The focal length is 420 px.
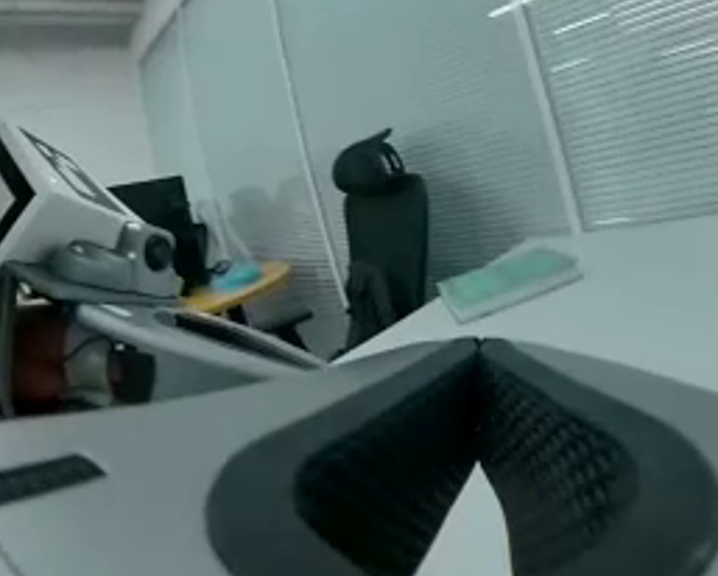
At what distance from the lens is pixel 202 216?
9.626 ft

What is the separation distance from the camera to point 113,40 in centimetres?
308.8

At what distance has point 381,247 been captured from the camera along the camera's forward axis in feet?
4.310

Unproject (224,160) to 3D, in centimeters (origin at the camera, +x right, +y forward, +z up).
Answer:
(-79.0, 240.9, 68.3)

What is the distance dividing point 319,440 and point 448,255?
1.348 m

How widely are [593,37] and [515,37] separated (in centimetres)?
22.4

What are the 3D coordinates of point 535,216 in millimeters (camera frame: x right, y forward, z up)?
(479, 1089, 180)

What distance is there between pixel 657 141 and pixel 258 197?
75.09 inches

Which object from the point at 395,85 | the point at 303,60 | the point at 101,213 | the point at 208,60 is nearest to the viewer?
the point at 101,213

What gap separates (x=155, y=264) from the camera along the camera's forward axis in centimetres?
22.2

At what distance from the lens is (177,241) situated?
182.6cm

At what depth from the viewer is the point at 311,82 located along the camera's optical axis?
1603mm

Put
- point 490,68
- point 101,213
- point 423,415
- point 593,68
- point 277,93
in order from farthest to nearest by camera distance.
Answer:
point 277,93
point 490,68
point 593,68
point 101,213
point 423,415

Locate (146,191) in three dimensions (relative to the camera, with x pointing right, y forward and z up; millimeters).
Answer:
(-883, 1727, 344)

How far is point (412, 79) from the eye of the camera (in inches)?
48.22

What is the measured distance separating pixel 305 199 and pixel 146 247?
5.687 feet

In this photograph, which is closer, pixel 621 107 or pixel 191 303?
pixel 621 107

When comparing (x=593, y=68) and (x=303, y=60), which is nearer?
(x=593, y=68)

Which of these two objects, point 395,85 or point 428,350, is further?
point 395,85

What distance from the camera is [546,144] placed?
97.5 cm

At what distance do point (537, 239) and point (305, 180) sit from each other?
1100mm

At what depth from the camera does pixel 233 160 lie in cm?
233.0

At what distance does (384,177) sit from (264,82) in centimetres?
105.9
